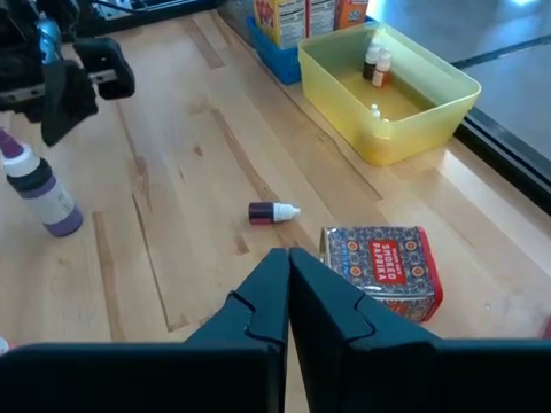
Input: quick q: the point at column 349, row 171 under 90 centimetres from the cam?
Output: Yes
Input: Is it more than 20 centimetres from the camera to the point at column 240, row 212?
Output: Yes
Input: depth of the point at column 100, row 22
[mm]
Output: 610
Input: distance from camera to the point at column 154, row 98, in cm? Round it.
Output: 50
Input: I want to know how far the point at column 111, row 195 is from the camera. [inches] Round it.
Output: 15
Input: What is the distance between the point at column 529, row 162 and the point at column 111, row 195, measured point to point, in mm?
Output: 429
